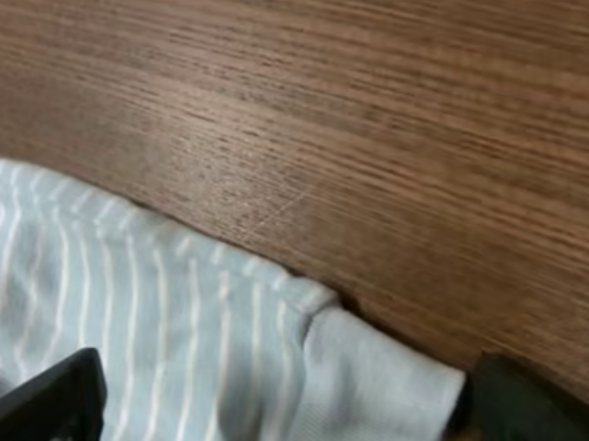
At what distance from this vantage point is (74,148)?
0.471 ft

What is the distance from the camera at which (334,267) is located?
4.41 inches

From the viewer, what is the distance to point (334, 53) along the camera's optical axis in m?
0.114

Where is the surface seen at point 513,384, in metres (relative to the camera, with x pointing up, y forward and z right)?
(-0.029, 0.079, 0.038)

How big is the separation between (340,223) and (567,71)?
0.197ft

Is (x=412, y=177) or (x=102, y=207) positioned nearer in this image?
(x=412, y=177)

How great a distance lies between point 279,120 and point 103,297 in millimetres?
74

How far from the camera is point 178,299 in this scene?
0.125 m

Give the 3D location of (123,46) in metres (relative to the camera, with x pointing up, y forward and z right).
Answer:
(0.054, 0.139, -0.053)

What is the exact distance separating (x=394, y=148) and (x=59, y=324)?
114mm

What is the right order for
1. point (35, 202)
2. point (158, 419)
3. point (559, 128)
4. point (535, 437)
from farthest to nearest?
point (35, 202) → point (158, 419) → point (559, 128) → point (535, 437)

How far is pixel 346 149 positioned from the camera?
0.112m

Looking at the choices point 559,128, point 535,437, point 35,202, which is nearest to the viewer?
point 535,437

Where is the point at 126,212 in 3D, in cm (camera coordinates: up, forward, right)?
(0.3, 13.3, -4.9)

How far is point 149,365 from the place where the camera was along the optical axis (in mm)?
128

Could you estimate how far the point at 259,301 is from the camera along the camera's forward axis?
11.5cm

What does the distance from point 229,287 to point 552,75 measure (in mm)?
91

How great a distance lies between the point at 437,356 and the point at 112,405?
93 millimetres

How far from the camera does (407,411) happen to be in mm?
103

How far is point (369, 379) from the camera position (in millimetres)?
105

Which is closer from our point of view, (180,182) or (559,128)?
(559,128)

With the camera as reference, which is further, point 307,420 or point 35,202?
point 35,202

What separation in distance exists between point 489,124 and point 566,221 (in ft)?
0.087
